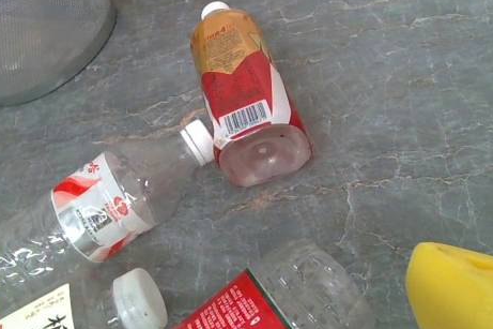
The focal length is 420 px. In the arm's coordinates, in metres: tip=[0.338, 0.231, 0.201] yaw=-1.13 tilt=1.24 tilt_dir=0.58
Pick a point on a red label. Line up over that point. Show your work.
Red label: pixel (243, 92)
Spot straight below the gripper: below the picture
Gap right in the picture: about -0.015 m
Gap up in the picture: about 0.166 m
Picture right, in the arm's axes = (cos(yaw), sin(yaw)) = (cos(-1.13), sin(-1.13)) = (0.427, -0.904)
Picture up, in the arm's axes = (-sin(yaw), cos(yaw)) = (0.904, 0.427)
Move = gap right * picture right + gap up * picture up = -0.015 * (0.427, -0.904) + 0.166 * (0.904, 0.427) = (0.144, 0.084) m
Target = tip + move = (0.338, 0.231) + (0.144, 0.084) = (0.482, 0.315) m
Length of the move = sqrt(0.144^2 + 0.084^2) = 0.167 m
Lined up already (within 0.02 m)? 0.167 >= 0.02, so no
